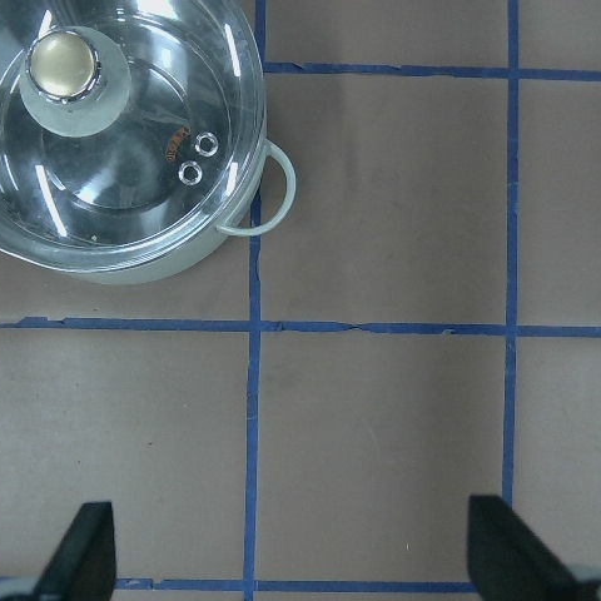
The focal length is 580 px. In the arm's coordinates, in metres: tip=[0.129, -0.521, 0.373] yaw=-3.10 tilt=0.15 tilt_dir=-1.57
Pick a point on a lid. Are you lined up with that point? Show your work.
Lid: at (89, 132)
Spot straight below the gripper: (257, 388)
Offset right in the image ≈ -0.107 m
Offset up in the image ≈ 0.179 m
Image right, in the arm's axes = (cos(yaw), sin(yaw)) = (cos(-3.10), sin(-3.10)) = (-0.999, -0.042)
Image up, in the arm's axes = (-sin(yaw), cos(yaw)) = (0.042, -0.999)
Move = offset right × image right + offset up × image up = -0.107 × (-0.999, -0.042) + 0.179 × (0.042, -0.999) = (0.114, -0.174) m
New position = tip + move = (0.129, -0.521) + (0.114, -0.174) = (0.243, -0.695) m
Distance to move = √(0.114² + (-0.174)²) = 0.208 m
Lined up (within 0.02 m)? 0.208 ≥ 0.02, so no
